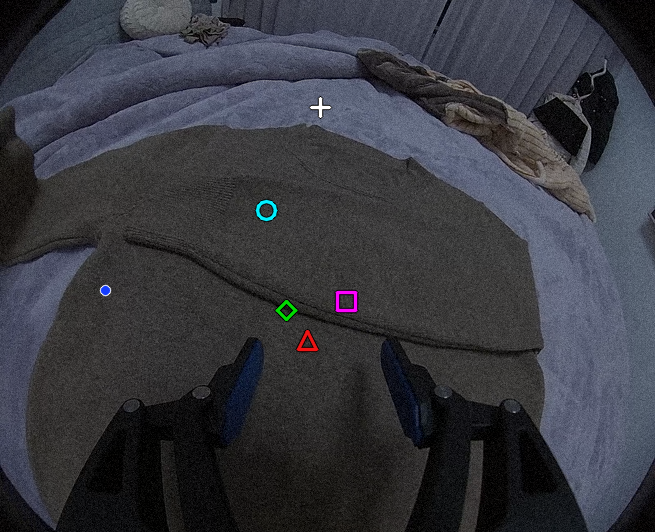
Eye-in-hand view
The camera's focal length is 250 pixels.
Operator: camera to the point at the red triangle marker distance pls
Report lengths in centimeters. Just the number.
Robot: 14.9
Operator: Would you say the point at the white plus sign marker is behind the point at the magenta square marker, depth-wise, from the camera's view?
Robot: yes
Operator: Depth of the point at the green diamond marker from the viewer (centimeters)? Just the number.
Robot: 15.7
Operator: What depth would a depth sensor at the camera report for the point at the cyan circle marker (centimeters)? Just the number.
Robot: 19.4
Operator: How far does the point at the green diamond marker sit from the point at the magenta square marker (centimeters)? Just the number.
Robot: 3.8
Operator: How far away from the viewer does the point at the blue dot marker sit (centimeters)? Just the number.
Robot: 13.1
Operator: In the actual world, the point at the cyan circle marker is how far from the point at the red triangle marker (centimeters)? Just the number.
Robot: 10.9
